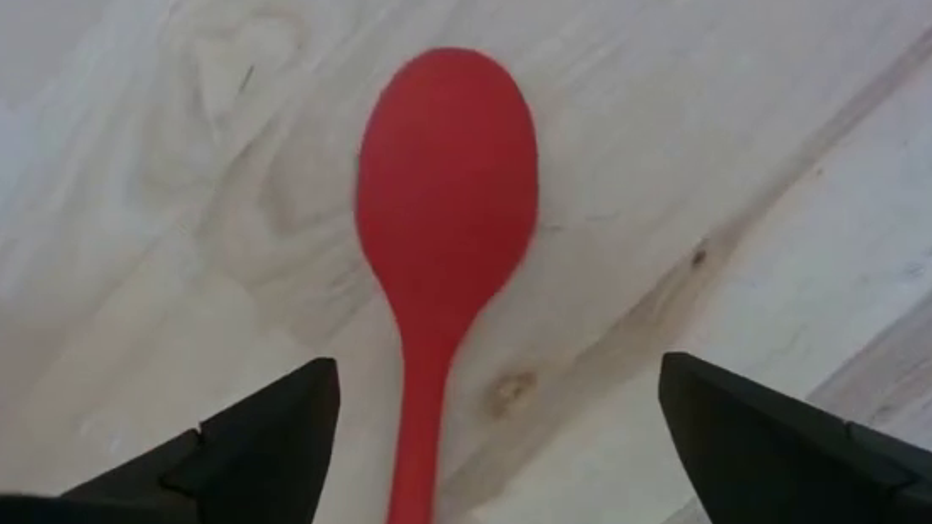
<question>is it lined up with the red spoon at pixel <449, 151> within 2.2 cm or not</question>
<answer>No.</answer>
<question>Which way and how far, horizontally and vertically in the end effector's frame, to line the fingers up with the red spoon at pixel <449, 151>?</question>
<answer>Left: 0.9 cm, up: 4.0 cm.</answer>
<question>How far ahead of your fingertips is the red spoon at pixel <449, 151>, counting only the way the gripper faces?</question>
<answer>Roughly 2.7 cm.</answer>
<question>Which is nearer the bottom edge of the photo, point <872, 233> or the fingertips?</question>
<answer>The fingertips.</answer>
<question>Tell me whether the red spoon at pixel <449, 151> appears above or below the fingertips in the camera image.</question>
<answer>Above.</answer>
